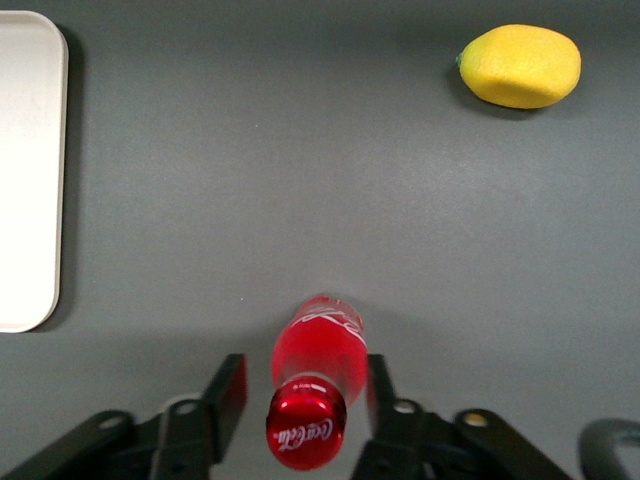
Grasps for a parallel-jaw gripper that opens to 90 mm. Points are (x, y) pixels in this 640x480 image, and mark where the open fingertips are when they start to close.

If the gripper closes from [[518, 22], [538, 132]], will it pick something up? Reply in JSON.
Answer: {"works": true}

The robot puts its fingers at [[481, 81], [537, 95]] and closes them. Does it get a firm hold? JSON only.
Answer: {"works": false, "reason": "too_narrow"}

